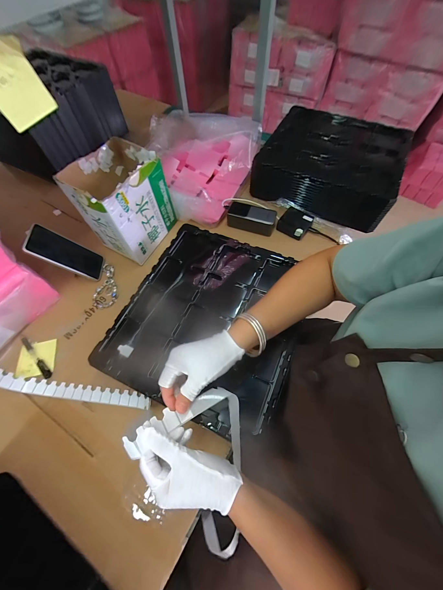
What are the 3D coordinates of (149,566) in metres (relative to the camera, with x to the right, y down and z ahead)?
(-0.110, 0.416, 0.355)

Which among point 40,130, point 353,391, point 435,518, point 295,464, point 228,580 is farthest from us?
point 40,130

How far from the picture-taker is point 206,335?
1.522ft

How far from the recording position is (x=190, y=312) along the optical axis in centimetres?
47.5

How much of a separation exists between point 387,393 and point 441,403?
0.156 feet

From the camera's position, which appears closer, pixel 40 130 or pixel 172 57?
pixel 40 130

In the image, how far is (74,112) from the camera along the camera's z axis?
73.0 cm

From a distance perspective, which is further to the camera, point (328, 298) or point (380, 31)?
point (380, 31)

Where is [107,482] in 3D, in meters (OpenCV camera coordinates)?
(-0.200, 0.328, 0.406)

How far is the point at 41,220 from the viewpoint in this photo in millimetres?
713

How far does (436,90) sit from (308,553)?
222.9 centimetres

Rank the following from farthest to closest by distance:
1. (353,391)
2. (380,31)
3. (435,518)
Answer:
(380,31) > (353,391) > (435,518)

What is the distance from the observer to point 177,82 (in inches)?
33.04

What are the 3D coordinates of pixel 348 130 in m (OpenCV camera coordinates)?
(0.394, -0.512, 0.720)

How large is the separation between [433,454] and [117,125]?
3.869 feet

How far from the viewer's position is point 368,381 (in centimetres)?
25.6

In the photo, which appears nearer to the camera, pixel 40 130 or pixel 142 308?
pixel 142 308

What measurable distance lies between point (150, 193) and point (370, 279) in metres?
0.491

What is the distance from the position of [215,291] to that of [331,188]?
1.352 feet

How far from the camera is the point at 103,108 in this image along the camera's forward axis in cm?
81.2

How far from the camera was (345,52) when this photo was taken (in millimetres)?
1708

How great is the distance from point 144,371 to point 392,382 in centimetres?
37.2

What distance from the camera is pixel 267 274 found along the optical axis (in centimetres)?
50.1
